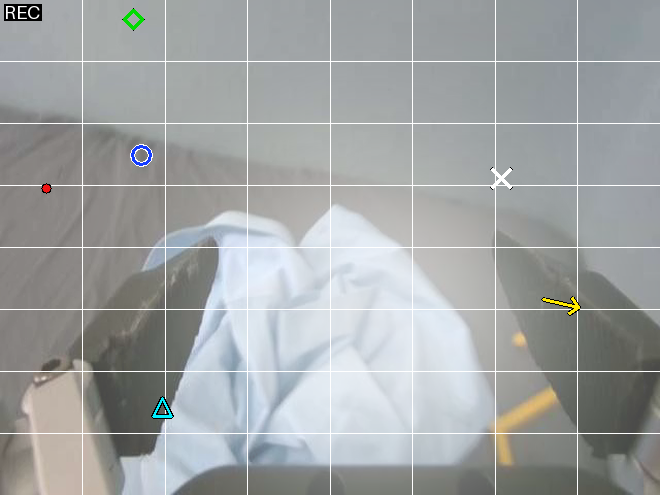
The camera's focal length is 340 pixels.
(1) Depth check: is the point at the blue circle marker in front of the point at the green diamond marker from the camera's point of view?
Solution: No.
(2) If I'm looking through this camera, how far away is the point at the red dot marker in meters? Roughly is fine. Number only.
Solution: 0.68
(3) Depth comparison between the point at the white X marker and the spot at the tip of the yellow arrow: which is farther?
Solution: point at the white X marker
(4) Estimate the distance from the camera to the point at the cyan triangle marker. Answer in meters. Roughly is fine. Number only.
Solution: 0.09
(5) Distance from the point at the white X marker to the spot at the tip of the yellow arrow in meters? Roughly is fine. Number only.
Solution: 0.47
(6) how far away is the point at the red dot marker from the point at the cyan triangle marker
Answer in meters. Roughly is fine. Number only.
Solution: 0.80
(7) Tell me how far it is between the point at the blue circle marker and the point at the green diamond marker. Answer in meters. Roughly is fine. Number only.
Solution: 0.21
